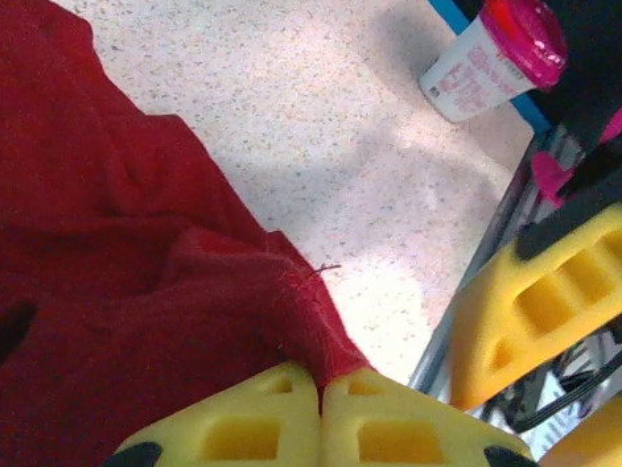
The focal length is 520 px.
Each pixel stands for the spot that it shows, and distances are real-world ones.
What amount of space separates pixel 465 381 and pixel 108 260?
0.174m

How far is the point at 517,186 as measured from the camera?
1.742 ft

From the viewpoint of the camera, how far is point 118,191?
0.243m

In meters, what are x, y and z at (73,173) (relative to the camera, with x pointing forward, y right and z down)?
(0.242, -0.113, -0.029)

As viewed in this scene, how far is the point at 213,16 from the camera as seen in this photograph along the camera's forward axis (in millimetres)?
371

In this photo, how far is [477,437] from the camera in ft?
0.218

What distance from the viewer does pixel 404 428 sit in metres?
0.072

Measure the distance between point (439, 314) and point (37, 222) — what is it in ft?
0.920

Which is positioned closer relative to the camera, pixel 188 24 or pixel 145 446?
pixel 145 446

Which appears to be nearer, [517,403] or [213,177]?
[213,177]

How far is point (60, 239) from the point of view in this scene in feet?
0.737

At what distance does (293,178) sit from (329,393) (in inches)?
11.26

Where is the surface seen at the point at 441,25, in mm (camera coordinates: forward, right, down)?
(571, 149, -237)

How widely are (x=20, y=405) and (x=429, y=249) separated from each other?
0.309 m

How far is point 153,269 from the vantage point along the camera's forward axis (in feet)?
0.784

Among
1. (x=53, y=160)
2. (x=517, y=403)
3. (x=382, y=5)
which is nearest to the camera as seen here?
(x=53, y=160)

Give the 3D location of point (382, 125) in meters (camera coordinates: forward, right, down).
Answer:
(0.438, 0.061, -0.093)

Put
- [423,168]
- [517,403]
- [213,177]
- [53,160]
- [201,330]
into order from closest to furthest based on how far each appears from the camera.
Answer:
[201,330] → [53,160] → [213,177] → [517,403] → [423,168]

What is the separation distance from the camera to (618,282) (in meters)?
0.112

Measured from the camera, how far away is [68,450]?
6.34 inches

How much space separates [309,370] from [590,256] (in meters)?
0.072

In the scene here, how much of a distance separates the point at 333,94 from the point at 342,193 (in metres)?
0.092

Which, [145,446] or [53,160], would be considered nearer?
[145,446]
